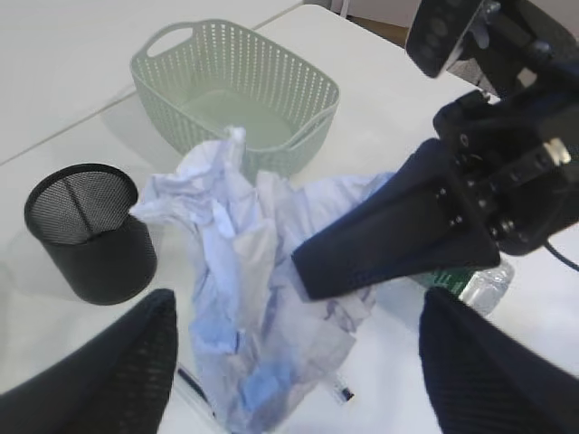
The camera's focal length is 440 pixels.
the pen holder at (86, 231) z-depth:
424 mm.
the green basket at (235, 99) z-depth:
587 mm.
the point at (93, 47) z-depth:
629 mm.
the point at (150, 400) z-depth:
101 mm.
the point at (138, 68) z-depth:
491 mm.
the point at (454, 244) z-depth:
165 mm.
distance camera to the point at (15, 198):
465 mm.
